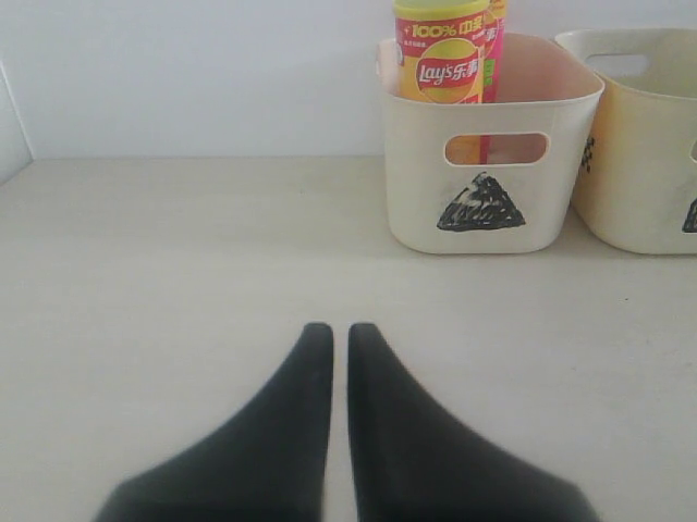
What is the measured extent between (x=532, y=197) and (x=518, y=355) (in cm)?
13.9

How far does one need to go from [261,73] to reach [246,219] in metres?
0.194

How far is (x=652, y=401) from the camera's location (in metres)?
0.339

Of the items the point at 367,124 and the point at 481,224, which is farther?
the point at 367,124

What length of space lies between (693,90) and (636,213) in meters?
0.242

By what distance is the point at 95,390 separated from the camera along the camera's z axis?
0.366m

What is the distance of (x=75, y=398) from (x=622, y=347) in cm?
37.6

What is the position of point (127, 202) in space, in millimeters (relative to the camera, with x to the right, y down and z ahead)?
(-245, -38, 605)

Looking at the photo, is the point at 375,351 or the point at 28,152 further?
the point at 28,152

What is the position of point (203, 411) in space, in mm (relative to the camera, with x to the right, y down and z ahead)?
(-92, 113, 347)

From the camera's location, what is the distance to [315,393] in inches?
3.33

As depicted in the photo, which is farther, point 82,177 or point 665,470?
point 82,177

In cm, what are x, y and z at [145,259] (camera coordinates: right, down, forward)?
(-18.8, 2.1, 50.2)

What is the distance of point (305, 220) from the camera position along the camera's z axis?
55.4cm

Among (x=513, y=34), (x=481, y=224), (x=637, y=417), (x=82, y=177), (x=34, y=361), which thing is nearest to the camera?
(x=637, y=417)

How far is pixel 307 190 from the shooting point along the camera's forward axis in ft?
2.011

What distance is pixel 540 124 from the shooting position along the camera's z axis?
40.4 centimetres

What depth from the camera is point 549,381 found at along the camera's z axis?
0.356m

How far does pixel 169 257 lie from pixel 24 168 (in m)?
0.337

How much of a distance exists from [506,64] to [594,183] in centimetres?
19.1

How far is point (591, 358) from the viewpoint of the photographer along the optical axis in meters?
0.373

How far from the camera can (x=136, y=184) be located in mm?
646

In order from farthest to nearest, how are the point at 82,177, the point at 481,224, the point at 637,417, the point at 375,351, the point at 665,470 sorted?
the point at 82,177 > the point at 481,224 > the point at 637,417 > the point at 665,470 > the point at 375,351
